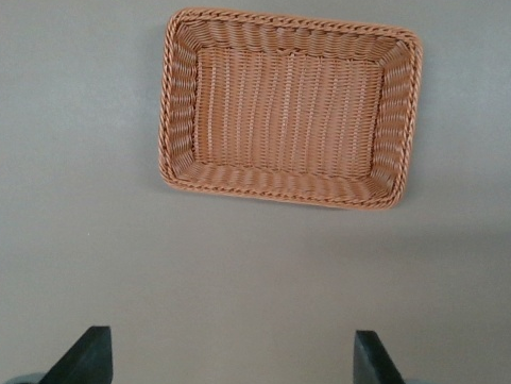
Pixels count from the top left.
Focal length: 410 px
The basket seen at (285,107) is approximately 24.4 cm in width.
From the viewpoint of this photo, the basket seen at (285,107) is 61.4 cm away.
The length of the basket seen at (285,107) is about 34.4 cm.
